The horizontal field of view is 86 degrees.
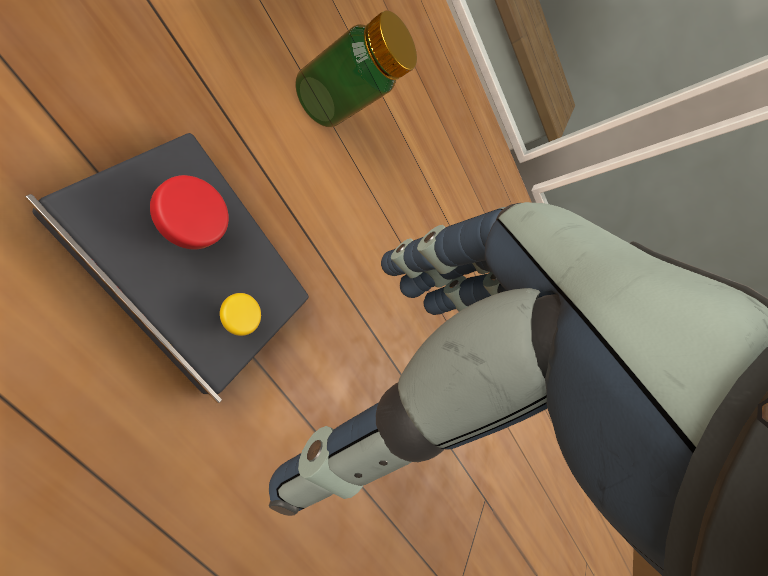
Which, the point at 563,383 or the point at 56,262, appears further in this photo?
the point at 56,262

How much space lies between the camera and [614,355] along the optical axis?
0.061 metres

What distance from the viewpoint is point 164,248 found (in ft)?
1.031

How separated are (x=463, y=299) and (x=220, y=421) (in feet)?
0.880

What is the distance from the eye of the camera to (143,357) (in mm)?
316

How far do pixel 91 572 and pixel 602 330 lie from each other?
0.354 metres

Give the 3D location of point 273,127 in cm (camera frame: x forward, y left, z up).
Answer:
(45.1, 12.1, 17.5)

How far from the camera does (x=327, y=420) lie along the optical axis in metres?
0.437

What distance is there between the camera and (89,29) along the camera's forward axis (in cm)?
32.8

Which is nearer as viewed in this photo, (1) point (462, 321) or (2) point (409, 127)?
(1) point (462, 321)

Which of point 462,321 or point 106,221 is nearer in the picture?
point 462,321

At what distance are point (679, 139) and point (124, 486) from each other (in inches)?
41.79

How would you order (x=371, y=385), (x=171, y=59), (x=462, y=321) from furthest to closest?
(x=371, y=385)
(x=171, y=59)
(x=462, y=321)

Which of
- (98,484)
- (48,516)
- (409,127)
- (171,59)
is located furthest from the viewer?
(409,127)

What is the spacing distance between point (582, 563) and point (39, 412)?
3.343 feet

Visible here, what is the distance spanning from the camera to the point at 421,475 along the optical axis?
535 millimetres

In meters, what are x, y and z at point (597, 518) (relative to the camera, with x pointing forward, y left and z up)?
(0.990, -0.511, -0.552)

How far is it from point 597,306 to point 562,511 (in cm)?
95.9

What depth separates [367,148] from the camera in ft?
1.870

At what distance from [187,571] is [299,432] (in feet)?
0.447

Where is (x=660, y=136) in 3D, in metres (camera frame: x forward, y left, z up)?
(1.893, -1.266, 0.694)

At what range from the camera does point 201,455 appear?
0.335 m

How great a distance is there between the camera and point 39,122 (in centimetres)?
29.2
